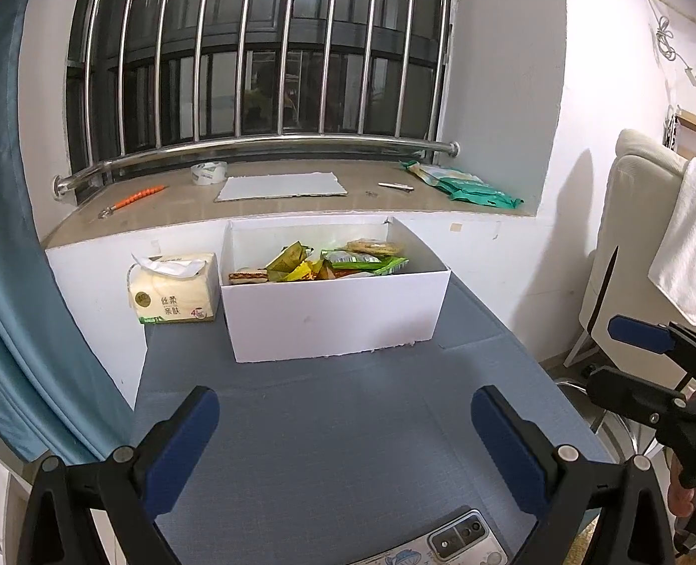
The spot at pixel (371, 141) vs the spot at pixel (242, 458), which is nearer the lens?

I'd say the spot at pixel (242, 458).

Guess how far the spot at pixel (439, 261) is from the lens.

Roughly 40.8 centimetres from the viewpoint.

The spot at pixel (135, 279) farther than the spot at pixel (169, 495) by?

That's about 31.9 centimetres.

